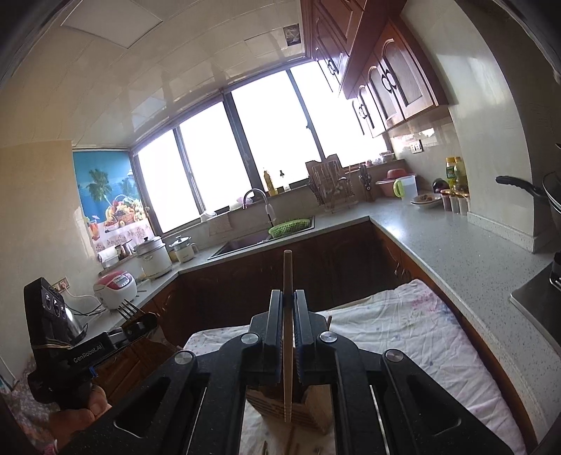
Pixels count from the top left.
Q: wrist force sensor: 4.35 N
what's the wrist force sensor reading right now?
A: the wrist force sensor reads 4.35 N.
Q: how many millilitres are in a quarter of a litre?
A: 250 millilitres
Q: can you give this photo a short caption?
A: gripper reaching over a cardboard box
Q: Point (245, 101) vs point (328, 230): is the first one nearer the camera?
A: No
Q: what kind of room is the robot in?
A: it's in a kitchen with a long grey speckled counter and wooden cabinets.
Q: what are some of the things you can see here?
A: there's a black gripper, an open cardboard box, a sink with a tap, some white pots, a few bottles and a hand holding a black device.
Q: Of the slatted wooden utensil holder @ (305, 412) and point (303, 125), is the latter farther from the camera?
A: Yes
